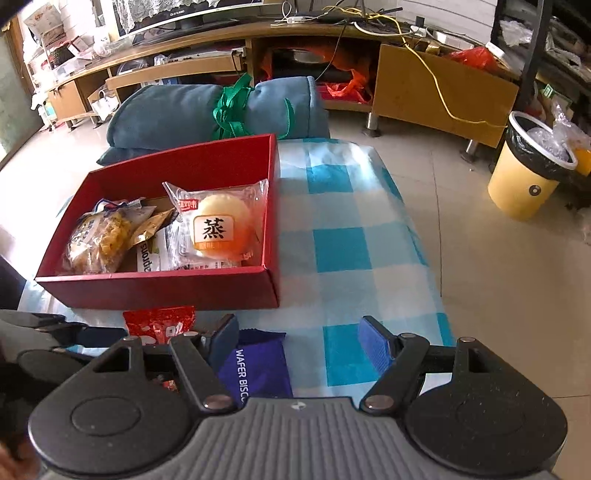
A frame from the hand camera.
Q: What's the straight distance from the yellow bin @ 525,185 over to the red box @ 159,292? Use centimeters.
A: 85.1 cm
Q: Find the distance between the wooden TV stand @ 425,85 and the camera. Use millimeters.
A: 583 mm
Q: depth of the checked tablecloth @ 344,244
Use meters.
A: 0.280 m
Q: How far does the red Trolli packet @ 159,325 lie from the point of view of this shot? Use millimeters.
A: 223 mm
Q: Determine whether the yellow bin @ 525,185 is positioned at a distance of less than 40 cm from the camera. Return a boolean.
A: false
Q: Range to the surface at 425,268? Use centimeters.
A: 26.1 cm
